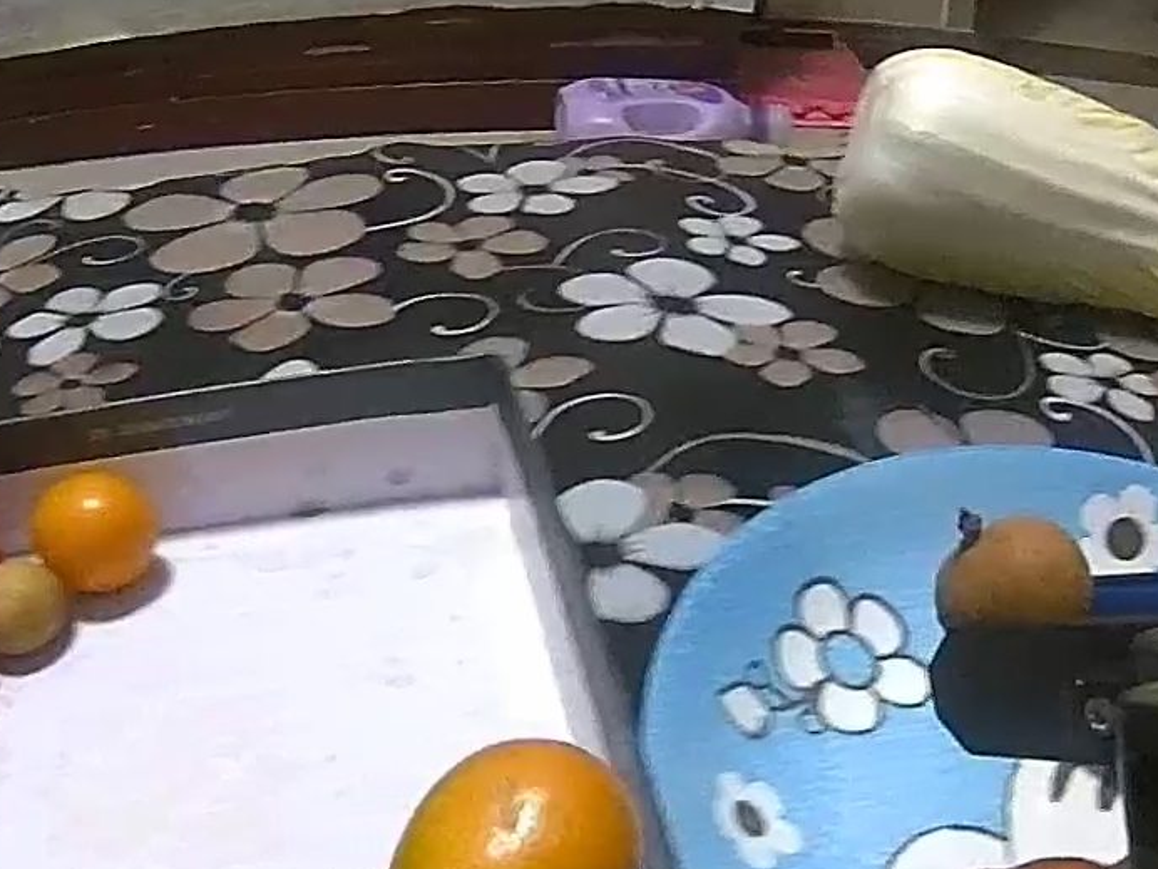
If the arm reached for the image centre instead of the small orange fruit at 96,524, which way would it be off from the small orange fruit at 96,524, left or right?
Right

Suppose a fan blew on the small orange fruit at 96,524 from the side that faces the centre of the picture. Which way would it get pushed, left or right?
Left

